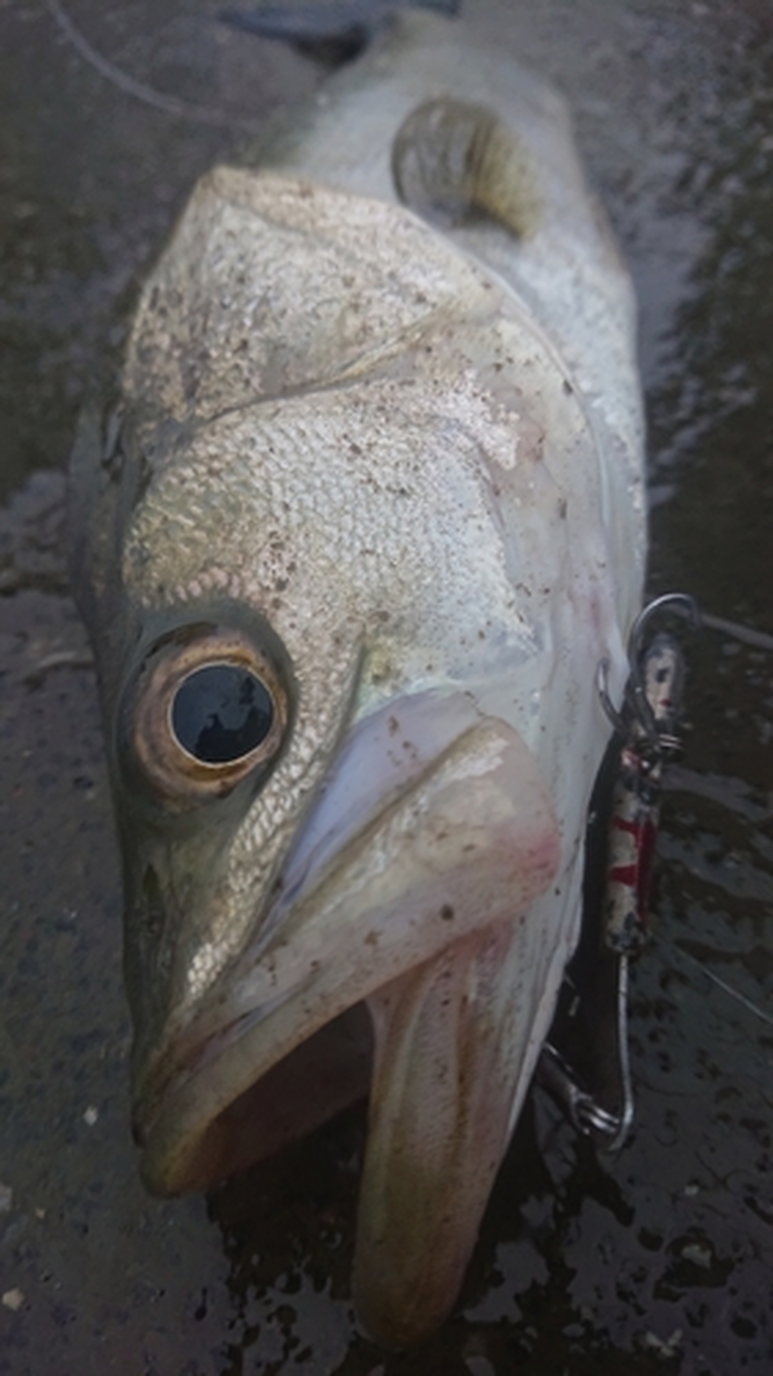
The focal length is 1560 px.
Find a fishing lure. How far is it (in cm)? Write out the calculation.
Pixel: (620, 887)
Opposite edges: (581, 1129), (669, 595)
Size in the image = sqrt((669 - 581)**2 + (1129 - 595)**2) = 541 px
Physical size ~ 8.5 cm
Depth = focal length * physical size / size in the image = 1560 * 8.5 / 541 = 24.5 cm
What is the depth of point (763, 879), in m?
0.28
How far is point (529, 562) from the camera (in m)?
0.23
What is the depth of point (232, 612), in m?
0.23
